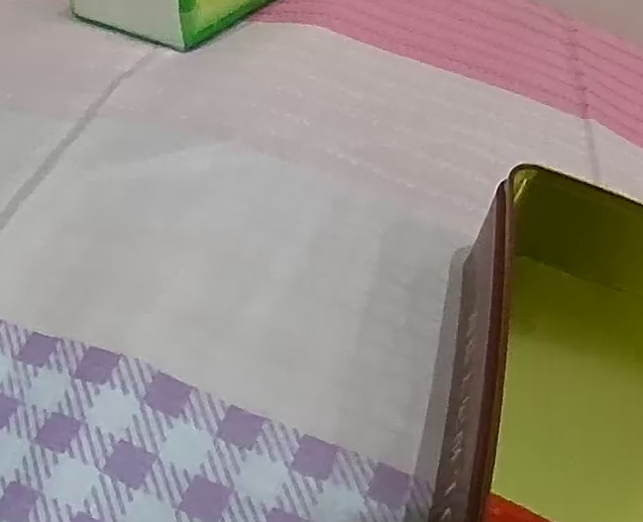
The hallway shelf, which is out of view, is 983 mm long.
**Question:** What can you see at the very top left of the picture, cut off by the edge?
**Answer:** It is the lower part of a white and green box.

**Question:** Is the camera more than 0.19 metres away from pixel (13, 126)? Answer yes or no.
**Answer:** Yes

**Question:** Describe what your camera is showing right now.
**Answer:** An open brown container with a yellow-green interior and part of a white and green box sit on a cloth with pink, pale and purple checked areas.

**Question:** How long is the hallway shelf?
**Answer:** The hallway shelf is 983 mm long.

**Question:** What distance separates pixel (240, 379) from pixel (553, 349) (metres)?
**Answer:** 0.121 metres

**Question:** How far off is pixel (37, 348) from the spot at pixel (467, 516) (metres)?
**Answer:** 0.150 metres

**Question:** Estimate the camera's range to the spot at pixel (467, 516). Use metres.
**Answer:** 0.137 metres

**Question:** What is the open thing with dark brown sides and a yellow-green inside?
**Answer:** An open tin or box

